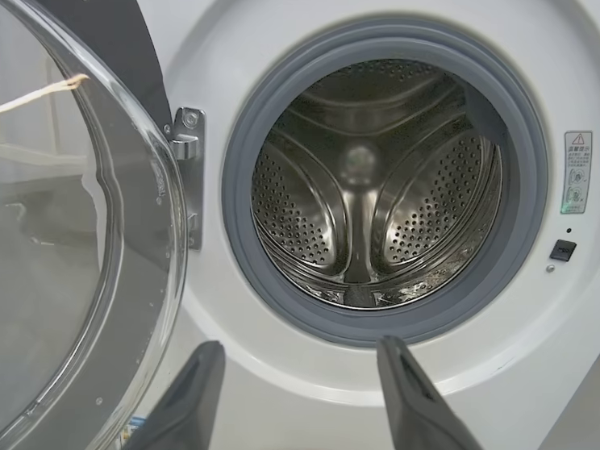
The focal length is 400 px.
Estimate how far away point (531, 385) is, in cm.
41.7
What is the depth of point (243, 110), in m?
0.332
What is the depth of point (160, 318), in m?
0.238
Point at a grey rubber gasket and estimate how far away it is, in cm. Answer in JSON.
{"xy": [410, 39], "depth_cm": 30.4}
